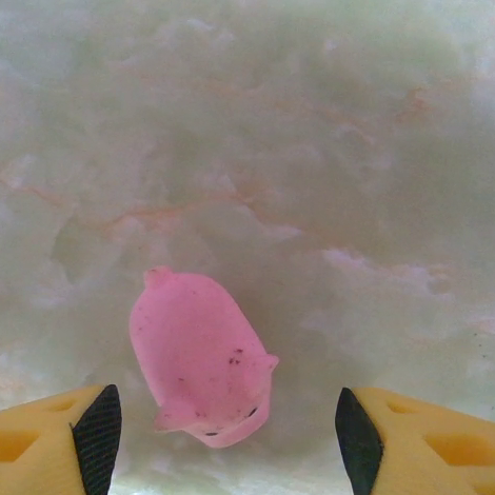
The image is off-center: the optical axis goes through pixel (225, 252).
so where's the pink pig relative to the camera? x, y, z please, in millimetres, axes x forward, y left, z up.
100, 6, -26

